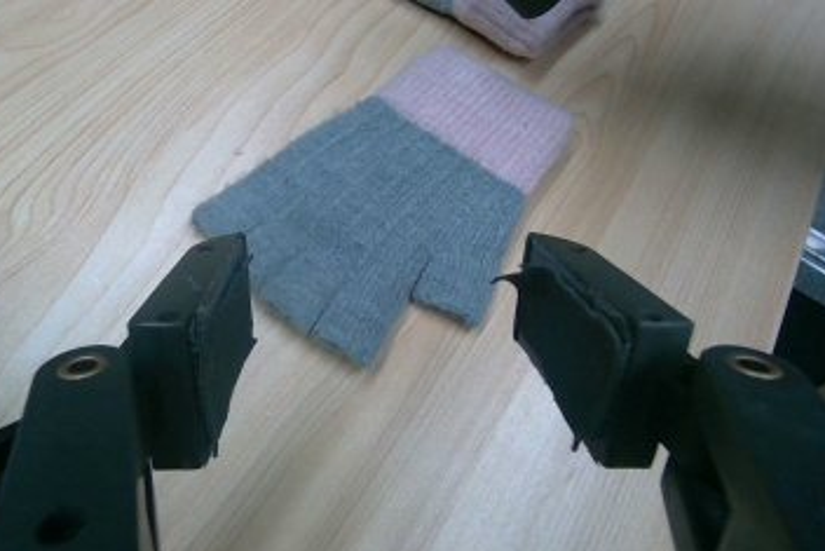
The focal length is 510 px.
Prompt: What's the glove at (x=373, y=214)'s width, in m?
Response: 0.106 m

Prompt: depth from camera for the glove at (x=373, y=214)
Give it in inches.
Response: 8.0 in

